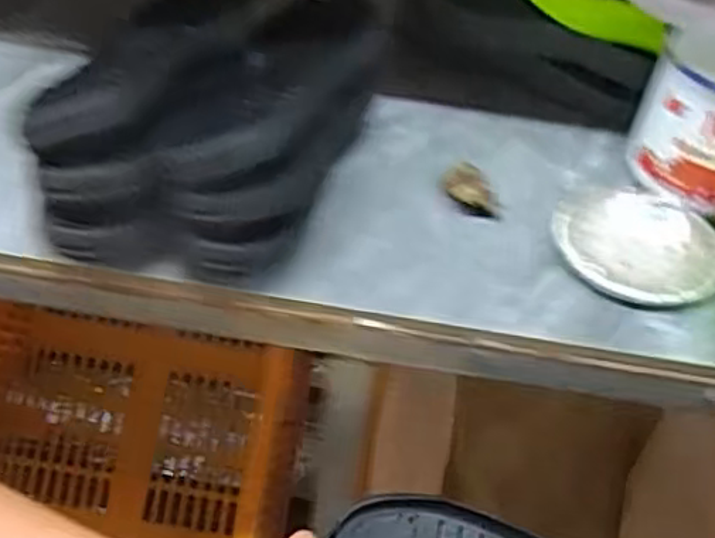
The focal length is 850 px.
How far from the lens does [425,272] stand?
0.520 m

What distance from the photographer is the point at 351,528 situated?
512mm

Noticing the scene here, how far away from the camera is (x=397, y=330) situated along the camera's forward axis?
0.498 m

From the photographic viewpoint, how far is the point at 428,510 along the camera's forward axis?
1.781 ft

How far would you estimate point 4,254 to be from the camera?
0.498 metres

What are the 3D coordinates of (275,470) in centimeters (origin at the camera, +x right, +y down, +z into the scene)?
(-14.2, 35.1, 145.7)

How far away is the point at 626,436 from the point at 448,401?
263mm

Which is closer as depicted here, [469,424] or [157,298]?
[157,298]

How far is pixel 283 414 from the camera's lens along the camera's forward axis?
1.437 m

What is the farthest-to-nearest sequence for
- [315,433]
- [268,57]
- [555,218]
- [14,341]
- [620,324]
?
[315,433]
[14,341]
[268,57]
[555,218]
[620,324]

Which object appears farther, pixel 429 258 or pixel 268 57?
pixel 268 57

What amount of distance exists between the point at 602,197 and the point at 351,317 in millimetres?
185

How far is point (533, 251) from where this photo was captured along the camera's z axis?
533 millimetres

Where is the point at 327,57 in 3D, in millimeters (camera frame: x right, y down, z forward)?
(-20, -142, 582)

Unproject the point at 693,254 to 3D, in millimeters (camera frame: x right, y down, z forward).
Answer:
(201, -8, 515)

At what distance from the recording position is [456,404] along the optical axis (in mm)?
1305

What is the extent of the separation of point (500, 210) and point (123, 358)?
2.877 ft

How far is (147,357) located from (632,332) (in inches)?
37.50

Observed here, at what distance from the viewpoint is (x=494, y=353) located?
50.0 cm

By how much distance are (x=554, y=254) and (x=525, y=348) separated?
0.227ft

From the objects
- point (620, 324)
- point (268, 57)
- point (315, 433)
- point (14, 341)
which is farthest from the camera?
point (315, 433)

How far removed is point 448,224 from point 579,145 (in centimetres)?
14.5

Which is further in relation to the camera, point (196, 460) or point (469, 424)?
point (196, 460)
